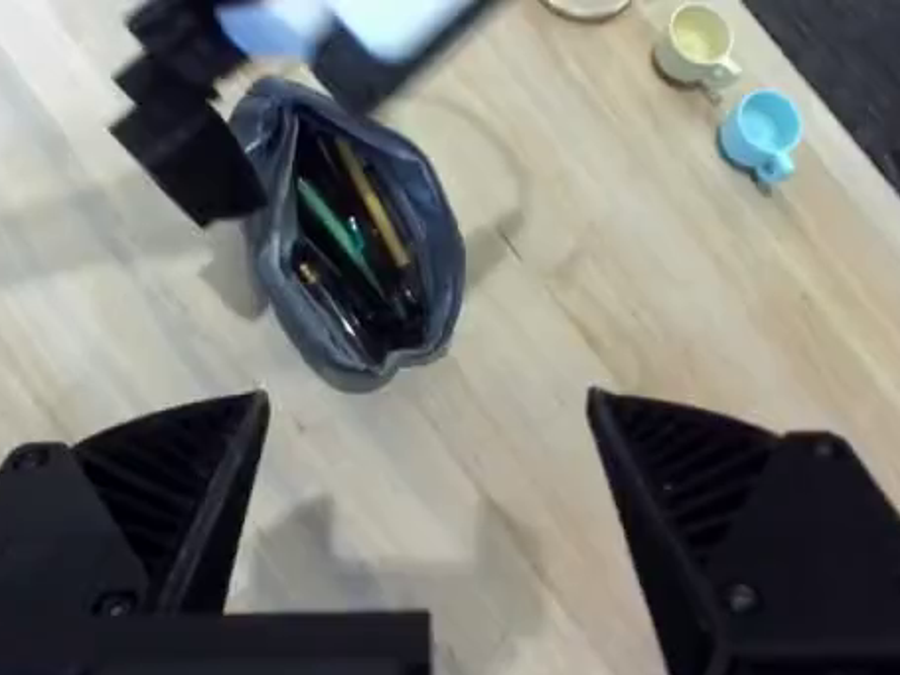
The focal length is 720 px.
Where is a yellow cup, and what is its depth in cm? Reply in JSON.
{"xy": [697, 42], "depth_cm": 59.6}
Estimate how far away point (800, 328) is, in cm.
58.4
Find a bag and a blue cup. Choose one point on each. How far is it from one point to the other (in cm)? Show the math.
Bag: at (354, 237), depth ≈ 50.3 cm
Blue cup: at (760, 131), depth ≈ 59.1 cm
Offset across the image ≈ 34.0 cm
Depth offset = 59.1 − 50.3 = 8.8 cm
Distance = √(offset across the image² + depth offset²) = √(34.0² + 8.8²) = 35.1 cm
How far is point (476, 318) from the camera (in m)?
0.55
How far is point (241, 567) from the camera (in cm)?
48.8
